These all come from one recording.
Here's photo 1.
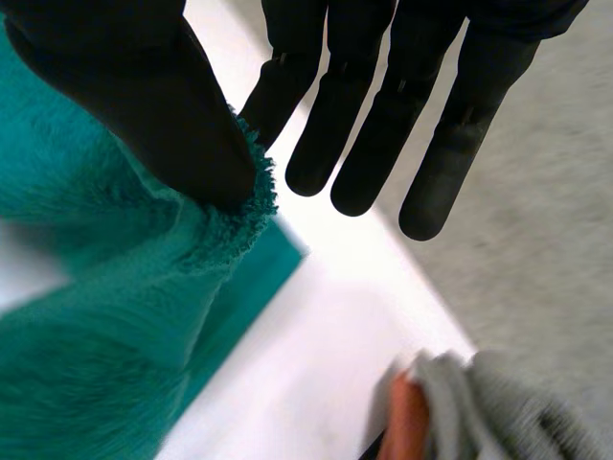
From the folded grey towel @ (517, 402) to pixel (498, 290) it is 15 inches.
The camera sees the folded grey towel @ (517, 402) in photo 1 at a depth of 9 inches.
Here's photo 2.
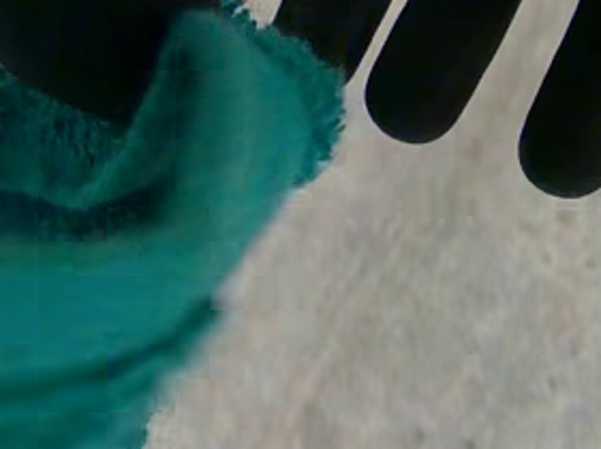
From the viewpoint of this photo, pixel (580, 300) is 24 inches away.
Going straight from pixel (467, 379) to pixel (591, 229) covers 6 inches.
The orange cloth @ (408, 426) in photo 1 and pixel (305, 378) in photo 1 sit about 3 inches from each other.
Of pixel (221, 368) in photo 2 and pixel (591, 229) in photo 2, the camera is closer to pixel (591, 229) in photo 2.
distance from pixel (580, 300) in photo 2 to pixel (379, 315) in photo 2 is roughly 6 inches
